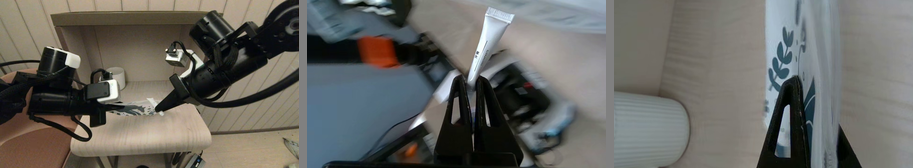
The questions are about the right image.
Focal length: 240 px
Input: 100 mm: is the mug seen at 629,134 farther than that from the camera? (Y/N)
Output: Y
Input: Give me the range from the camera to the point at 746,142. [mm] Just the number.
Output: 265
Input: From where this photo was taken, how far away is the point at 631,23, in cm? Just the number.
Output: 34.8
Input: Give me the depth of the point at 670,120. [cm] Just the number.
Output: 30.2
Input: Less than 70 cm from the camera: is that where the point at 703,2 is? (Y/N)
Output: Y
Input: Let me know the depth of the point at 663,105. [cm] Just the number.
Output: 30.8
